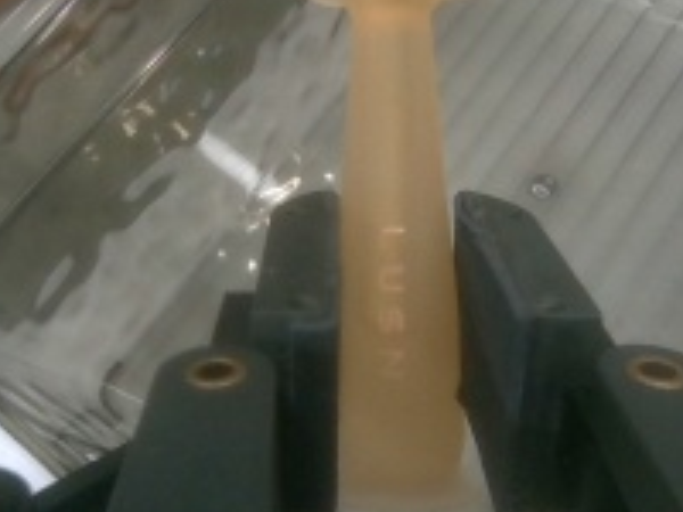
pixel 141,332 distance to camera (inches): 8.8
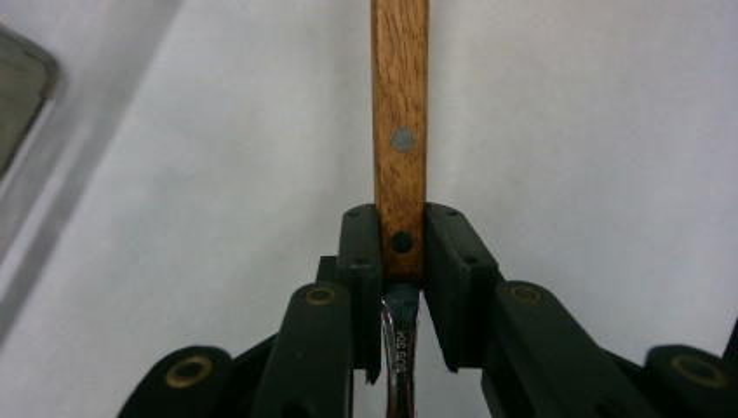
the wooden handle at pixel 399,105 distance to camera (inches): 3.3
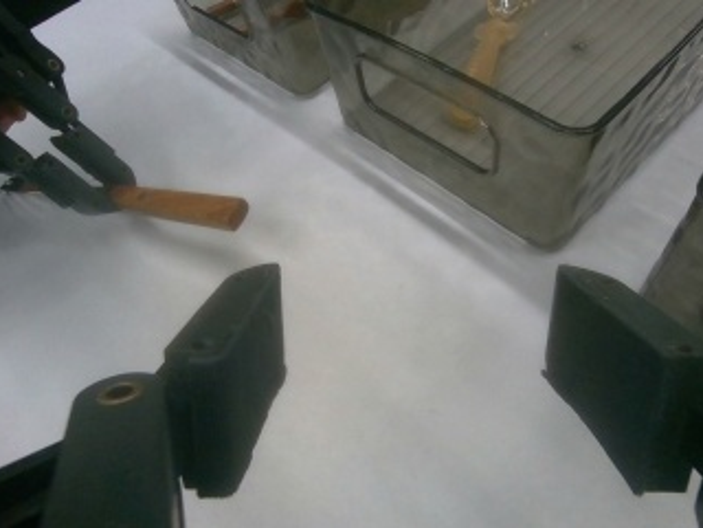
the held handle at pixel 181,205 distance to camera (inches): 9.3
